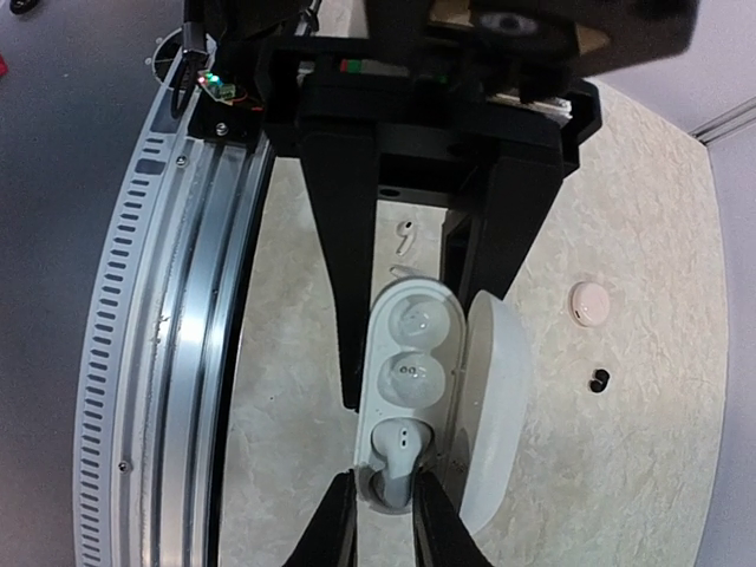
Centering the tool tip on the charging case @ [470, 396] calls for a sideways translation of 2 cm to the right.
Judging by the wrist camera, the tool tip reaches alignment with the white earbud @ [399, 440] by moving up.
